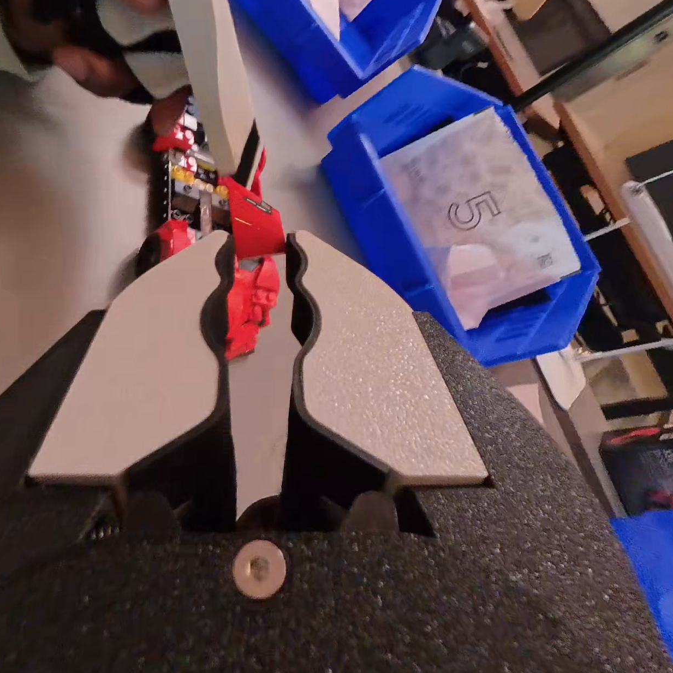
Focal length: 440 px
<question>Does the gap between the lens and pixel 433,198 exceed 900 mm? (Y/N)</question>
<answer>N</answer>
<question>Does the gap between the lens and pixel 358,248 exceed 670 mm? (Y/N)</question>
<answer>N</answer>
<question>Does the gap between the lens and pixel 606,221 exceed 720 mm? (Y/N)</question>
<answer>Y</answer>
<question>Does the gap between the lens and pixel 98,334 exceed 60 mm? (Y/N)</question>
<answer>Y</answer>
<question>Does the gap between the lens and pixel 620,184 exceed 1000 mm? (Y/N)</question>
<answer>N</answer>
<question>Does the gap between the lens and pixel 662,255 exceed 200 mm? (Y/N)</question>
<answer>Y</answer>
